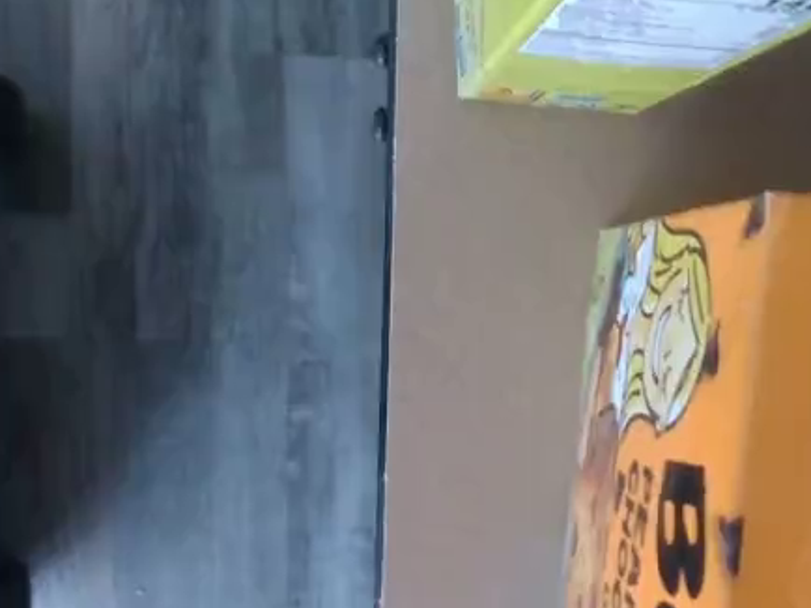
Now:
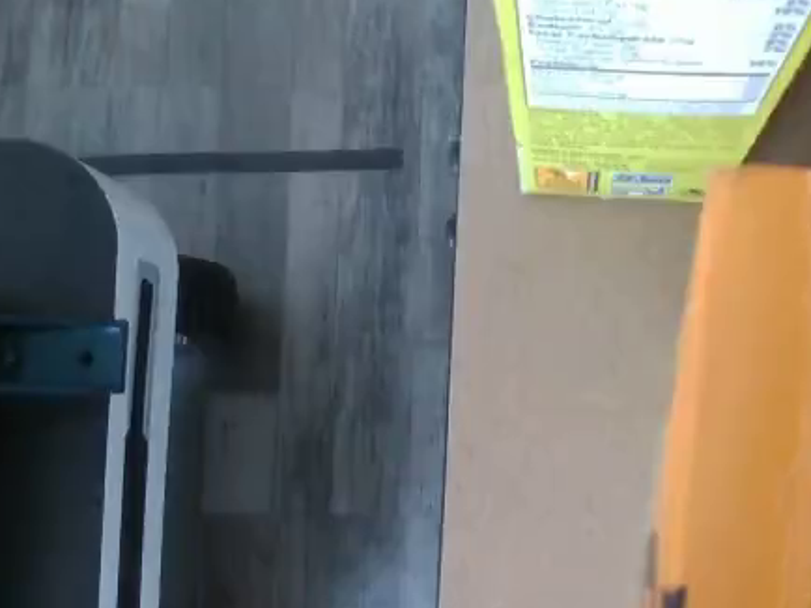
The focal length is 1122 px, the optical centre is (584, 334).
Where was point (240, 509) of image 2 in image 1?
[35, 335]
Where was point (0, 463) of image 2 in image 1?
out of view
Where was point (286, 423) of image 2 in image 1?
[82, 247]
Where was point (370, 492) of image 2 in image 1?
[178, 318]
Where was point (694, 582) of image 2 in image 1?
[750, 515]
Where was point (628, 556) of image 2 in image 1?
[554, 429]
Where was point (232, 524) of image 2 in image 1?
[28, 351]
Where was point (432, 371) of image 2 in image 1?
[240, 195]
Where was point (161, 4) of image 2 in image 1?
out of view
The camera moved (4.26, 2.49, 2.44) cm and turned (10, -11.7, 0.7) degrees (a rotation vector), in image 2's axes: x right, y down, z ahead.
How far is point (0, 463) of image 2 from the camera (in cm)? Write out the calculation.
In image 1: out of view, so can't triangulate
Depth ≈ 67.2 cm
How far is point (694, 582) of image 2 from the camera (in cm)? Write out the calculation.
In image 1: (750, 515)
Lens distortion: small
With the camera's turn undone = (750, 515) rotated by (-10, 11.7, -0.7) degrees = (1013, 737)
Shift in x = 1013 − 694 = 319 px
Pixels from centre = 1013 − 584 = 429 px
Depth = (focal length × move right − pixels from centre × move ahead) ÷ shift = (1122 × 4.26 − 429 × 2.44) ÷ 319 = (4779.72 − 1046.76) ÷ 319 = 3732.96 ÷ 319 = 11.7 cm
